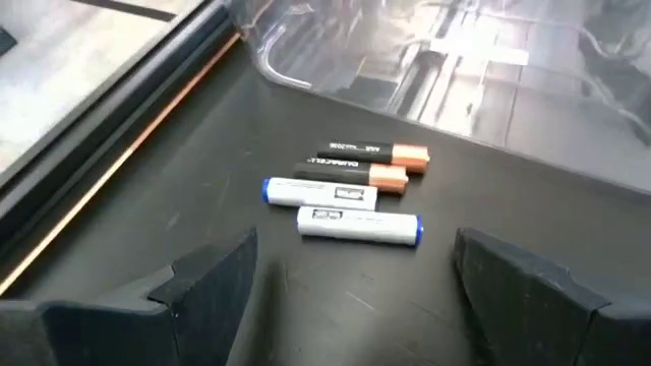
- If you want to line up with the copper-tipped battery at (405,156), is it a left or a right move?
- right
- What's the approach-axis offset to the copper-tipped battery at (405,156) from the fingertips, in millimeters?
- roughly 30 millimeters
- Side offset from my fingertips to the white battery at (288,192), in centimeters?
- 2.5 centimeters to the left
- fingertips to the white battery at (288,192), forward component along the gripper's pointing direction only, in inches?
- roughly 0.8 inches
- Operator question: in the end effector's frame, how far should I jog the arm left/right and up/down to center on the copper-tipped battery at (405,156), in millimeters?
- 20 millimeters to the right; 22 millimeters up
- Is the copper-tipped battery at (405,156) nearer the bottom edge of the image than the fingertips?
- no
